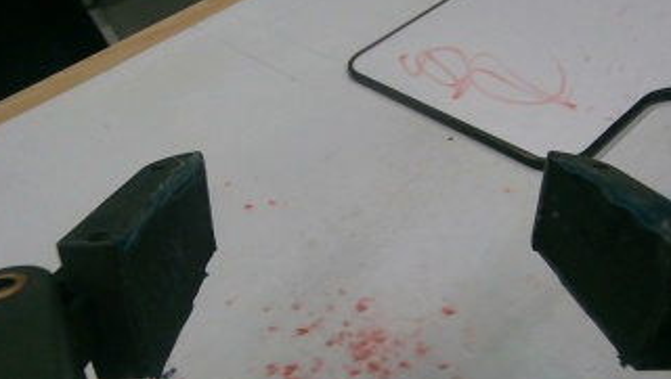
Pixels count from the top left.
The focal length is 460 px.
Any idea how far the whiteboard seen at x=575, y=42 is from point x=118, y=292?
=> 27.0 cm
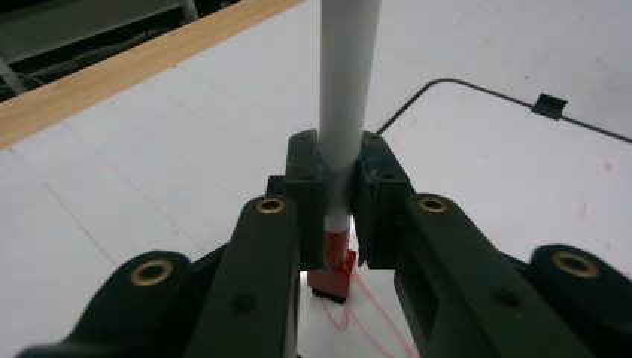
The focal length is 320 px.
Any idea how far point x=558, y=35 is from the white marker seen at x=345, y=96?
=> 30.0 cm
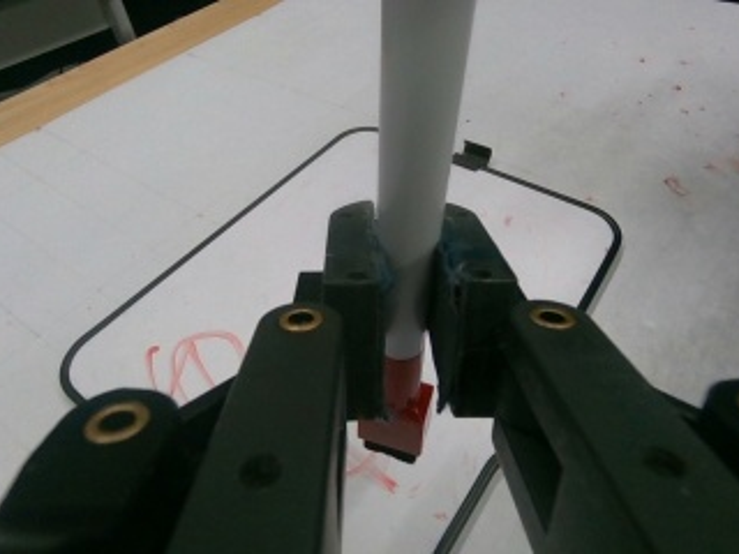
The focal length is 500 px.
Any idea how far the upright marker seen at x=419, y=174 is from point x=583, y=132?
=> 24.2 cm
